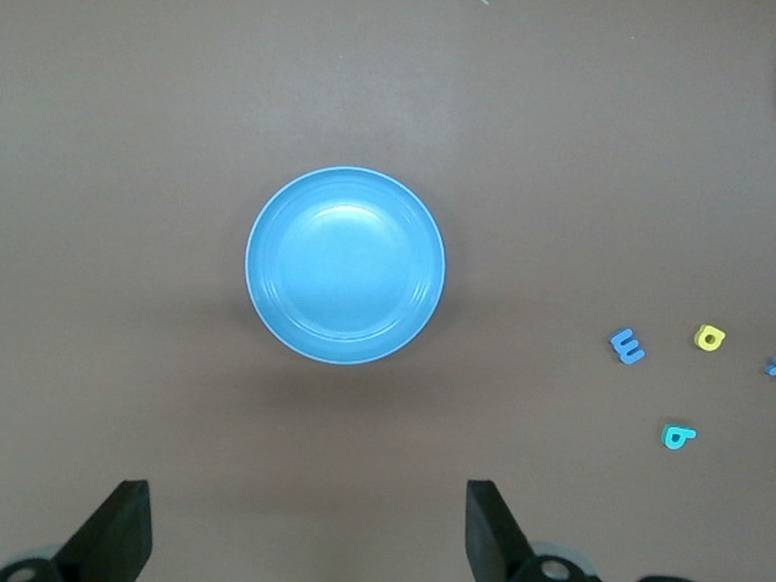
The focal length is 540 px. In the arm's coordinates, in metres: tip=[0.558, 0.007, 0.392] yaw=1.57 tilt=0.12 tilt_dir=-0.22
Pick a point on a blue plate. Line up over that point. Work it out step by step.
Blue plate: pixel (346, 264)
Where the gripper would land: (343, 271)
Error right in the picture ≈ 0.004 m
Error up in the picture ≈ 0.007 m
Picture right, in the arm's axes = (cos(yaw), sin(yaw)) = (cos(1.57), sin(1.57)) = (0.001, 1.000)
Picture up, in the arm's axes = (-sin(yaw), cos(yaw)) = (-1.000, 0.001)
Move = error right × picture right + error up × picture up = 0.004 × (0.001, 1.000) + 0.007 × (-1.000, 0.001) = (-0.007, 0.004) m
Goal = tip + move = (0.558, 0.007) + (-0.007, 0.004) = (0.551, 0.011) m
Distance to move = √((-0.007)² + 0.004²) = 0.008 m
Lined up before the move (within 0.02 m)? 0.008 < 0.02, so yes
